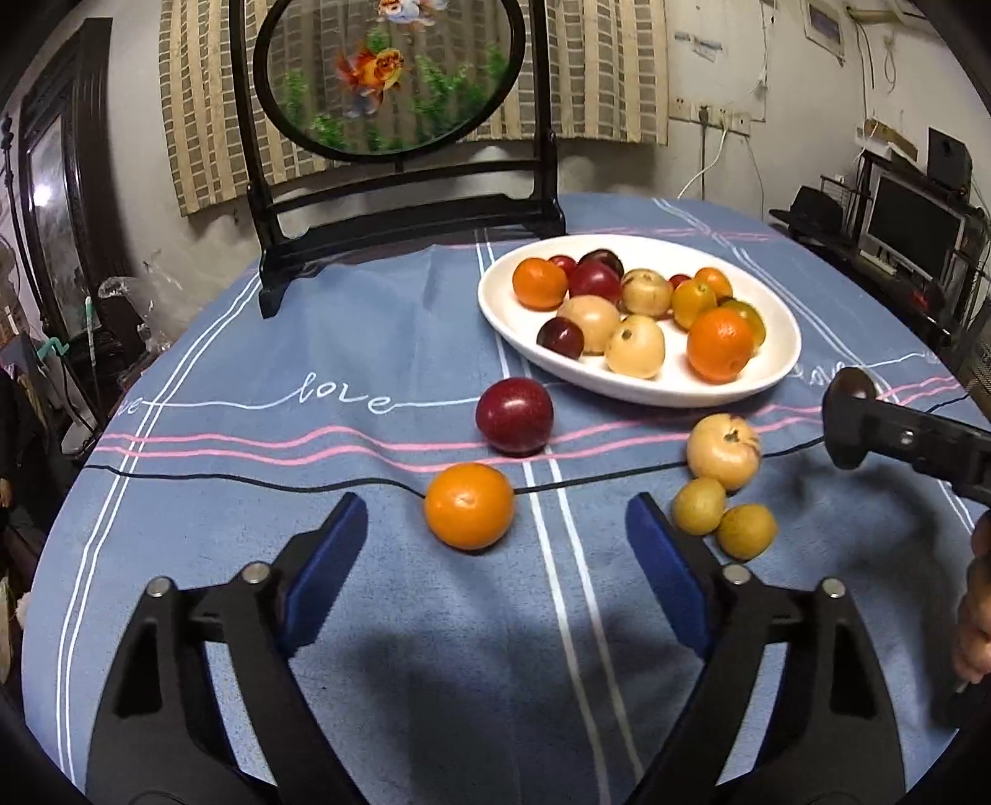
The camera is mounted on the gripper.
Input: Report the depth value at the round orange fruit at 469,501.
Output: 14.4 centimetres
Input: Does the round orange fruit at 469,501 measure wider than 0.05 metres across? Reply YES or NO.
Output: NO
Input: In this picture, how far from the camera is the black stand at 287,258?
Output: 39.4 centimetres
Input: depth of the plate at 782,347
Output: 21.7 centimetres
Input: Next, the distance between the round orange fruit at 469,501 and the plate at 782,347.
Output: 24.2 centimetres
